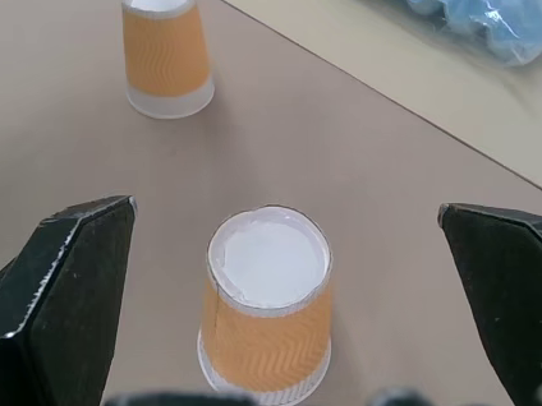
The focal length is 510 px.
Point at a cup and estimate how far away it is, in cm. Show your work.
Position in the image: (165, 46)
Opposite edges: (124, 50), (204, 45)
Size in pixels = sqrt((204 - 124)**2 + (50 - 45)**2) = 80 px
Real size ~ 5.9 cm
Distance from the camera = focal length * real size / size in pixels = 510 * 5.9 / 80 = 37.6 cm
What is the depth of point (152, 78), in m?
0.372
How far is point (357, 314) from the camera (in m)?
0.278
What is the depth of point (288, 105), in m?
0.406
